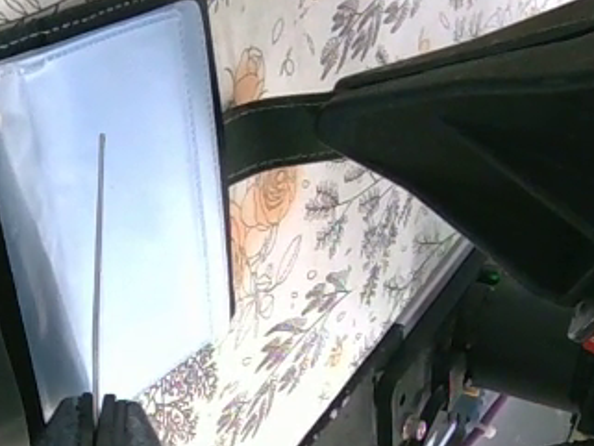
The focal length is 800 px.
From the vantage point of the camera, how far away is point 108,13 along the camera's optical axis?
7.23 inches

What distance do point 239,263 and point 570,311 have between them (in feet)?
0.73

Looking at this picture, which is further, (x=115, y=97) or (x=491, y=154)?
(x=491, y=154)

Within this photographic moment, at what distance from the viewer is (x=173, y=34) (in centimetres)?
19.7

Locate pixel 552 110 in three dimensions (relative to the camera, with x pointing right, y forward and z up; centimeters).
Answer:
(5.4, 19.6, 2.4)

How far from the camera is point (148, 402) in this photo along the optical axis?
0.756ft

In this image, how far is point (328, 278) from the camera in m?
0.32

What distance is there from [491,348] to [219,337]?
0.21m

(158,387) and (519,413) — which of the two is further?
(519,413)

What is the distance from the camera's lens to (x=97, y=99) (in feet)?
0.59

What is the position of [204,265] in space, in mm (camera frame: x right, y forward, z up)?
(-26, 223, -12)

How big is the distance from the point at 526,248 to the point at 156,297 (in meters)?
0.09

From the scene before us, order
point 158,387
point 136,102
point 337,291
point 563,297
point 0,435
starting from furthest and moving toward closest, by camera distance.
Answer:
point 337,291 > point 158,387 > point 563,297 > point 136,102 > point 0,435

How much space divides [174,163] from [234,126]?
0.03 meters

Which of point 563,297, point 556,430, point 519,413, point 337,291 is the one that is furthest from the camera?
point 556,430

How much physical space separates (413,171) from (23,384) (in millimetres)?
116

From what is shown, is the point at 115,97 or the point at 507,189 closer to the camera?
the point at 115,97

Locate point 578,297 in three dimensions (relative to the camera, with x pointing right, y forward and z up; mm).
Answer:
(65, 209, -19)

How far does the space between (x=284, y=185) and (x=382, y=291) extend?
11.0 cm

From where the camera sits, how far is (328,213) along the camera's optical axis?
311 millimetres

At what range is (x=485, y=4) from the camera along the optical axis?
1.361 feet

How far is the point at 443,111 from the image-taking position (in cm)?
20.8

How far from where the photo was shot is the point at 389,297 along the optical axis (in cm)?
38.1
